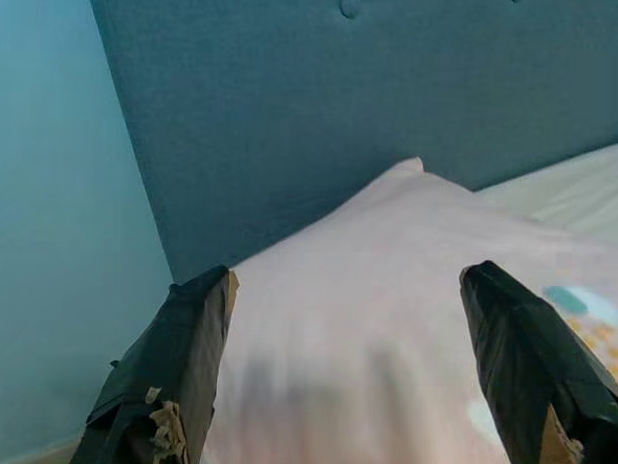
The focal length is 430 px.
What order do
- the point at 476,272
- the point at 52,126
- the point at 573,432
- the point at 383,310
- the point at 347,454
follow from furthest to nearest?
the point at 52,126, the point at 383,310, the point at 347,454, the point at 476,272, the point at 573,432

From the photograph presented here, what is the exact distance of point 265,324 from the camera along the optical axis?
312 millimetres

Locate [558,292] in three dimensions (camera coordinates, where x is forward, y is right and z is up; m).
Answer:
(0.289, 0.169, -0.041)

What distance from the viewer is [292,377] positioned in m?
0.27

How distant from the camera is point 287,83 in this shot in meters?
0.43

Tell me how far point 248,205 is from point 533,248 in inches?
11.45

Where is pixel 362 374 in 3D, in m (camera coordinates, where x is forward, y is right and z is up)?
(0.261, 0.033, -0.087)

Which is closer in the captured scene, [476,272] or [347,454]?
[476,272]

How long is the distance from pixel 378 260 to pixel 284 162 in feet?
0.61

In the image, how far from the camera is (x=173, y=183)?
43.1 cm

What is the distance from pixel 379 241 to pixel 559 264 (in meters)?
0.13

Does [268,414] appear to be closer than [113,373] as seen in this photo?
No

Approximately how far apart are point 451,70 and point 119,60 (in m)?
0.37

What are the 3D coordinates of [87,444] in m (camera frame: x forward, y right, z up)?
(0.061, -0.032, -0.031)

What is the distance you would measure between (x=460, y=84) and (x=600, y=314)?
1.165ft

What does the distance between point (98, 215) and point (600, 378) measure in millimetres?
536

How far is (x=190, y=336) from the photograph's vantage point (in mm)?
76

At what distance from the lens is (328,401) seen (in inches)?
10.00

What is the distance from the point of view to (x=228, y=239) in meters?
0.50

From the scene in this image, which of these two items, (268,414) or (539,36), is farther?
(539,36)

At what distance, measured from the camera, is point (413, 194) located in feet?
1.41

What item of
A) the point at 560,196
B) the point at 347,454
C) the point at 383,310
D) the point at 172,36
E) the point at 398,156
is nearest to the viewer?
the point at 347,454

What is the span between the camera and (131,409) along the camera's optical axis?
63 mm
